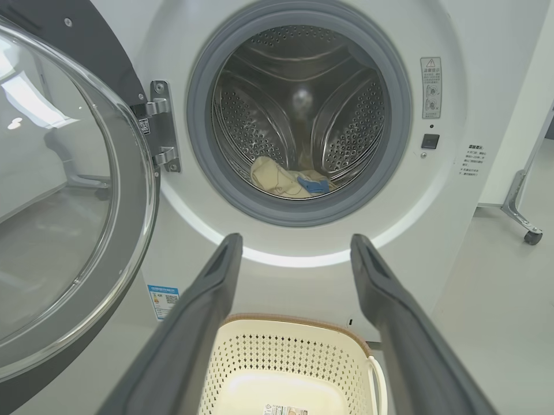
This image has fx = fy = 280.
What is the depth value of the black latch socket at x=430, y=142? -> About 39.3 cm
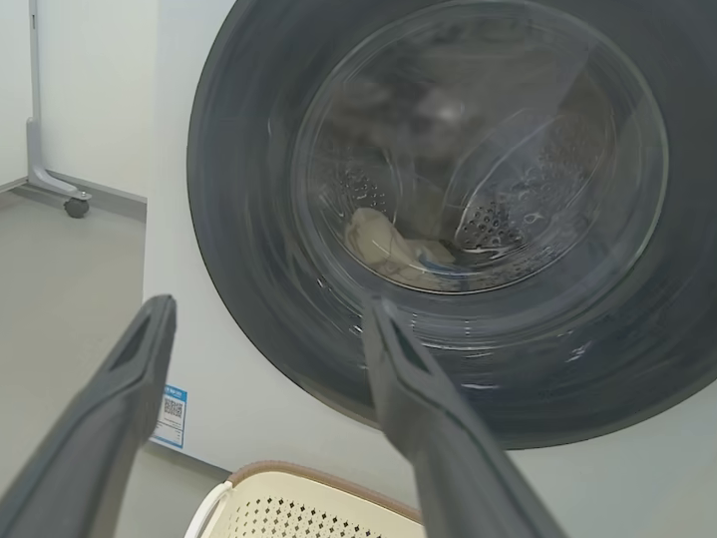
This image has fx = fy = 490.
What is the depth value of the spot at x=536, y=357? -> About 46.5 cm
